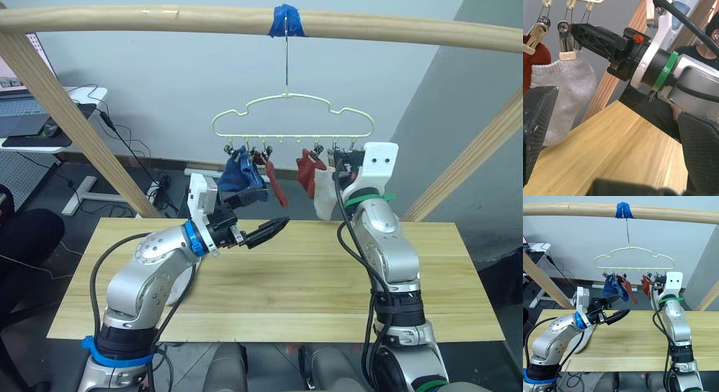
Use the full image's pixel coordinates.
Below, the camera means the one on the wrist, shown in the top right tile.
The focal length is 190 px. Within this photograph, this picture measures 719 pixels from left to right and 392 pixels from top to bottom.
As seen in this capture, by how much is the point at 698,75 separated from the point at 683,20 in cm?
6.2

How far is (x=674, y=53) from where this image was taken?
210 millimetres

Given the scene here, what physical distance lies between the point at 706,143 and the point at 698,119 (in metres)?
0.013

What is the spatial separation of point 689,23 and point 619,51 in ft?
0.251

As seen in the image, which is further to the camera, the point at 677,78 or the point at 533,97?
the point at 677,78

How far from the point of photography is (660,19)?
19.4 cm

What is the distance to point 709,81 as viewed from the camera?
0.195 m

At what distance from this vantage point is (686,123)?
100mm

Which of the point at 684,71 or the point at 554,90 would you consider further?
the point at 684,71

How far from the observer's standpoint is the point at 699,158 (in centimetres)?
8.3

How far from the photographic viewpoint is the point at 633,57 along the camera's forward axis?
0.686ft

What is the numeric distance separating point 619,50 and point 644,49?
2.7 centimetres

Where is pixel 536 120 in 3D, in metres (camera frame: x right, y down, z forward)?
(-0.030, 0.008, 0.066)

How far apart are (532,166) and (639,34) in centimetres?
17.8

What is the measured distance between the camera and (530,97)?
0.241ft

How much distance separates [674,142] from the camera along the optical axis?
0.592 m

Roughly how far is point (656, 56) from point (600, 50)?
0.199 feet

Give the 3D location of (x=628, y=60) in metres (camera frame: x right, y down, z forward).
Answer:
(0.008, -0.041, 0.211)

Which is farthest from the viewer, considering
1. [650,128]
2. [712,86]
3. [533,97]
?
[650,128]

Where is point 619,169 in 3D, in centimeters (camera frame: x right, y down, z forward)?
(-0.5, 15.8, 42.2)

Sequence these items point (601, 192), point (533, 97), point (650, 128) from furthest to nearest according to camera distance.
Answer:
1. point (650, 128)
2. point (533, 97)
3. point (601, 192)

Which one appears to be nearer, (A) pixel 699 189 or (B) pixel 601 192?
(B) pixel 601 192

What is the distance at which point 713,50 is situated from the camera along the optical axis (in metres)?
0.164
